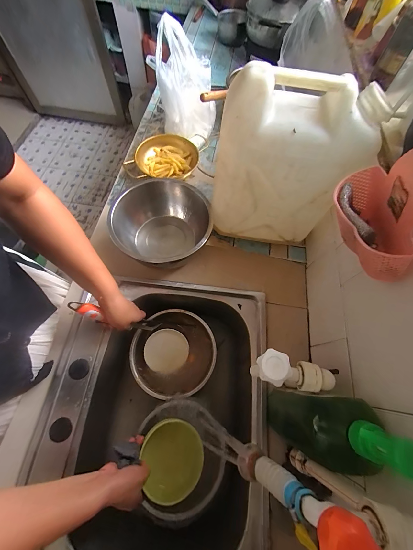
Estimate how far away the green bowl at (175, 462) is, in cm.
44.3
